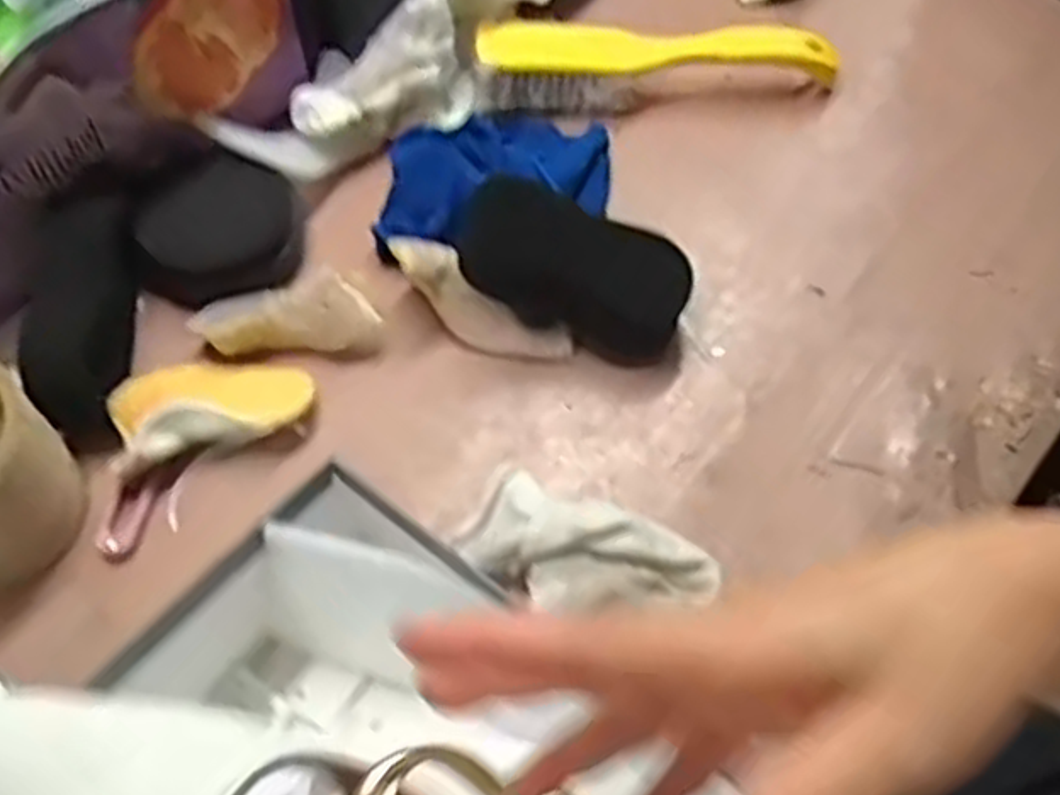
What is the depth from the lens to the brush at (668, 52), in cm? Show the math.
Opposite edges: (474, 43), (838, 57)
Real span across the view ≈ 22.6 cm
Apparent span = √((838 - 474)² + (57 - 43)²) = 364 px
Focal length ≈ 1090 px
Distance from the camera = focal length × real span / apparent span = 1090 × 22.6 / 364 = 67.7 cm
